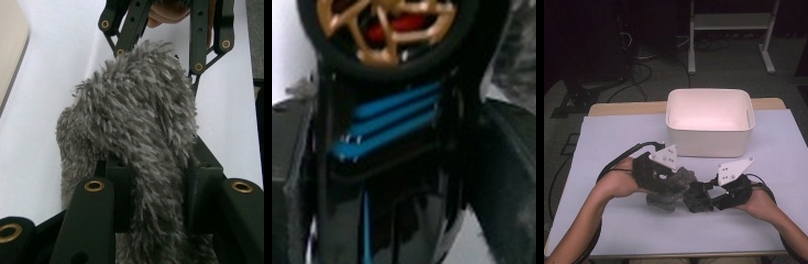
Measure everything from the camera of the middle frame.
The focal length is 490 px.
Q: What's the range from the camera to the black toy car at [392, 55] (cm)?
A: 7 cm
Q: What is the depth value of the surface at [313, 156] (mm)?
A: 84 mm
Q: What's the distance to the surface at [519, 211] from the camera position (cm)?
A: 8 cm
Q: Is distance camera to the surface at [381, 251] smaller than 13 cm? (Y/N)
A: Y
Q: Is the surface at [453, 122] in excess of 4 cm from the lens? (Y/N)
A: Y
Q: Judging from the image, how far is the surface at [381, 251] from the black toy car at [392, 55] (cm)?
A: 3 cm
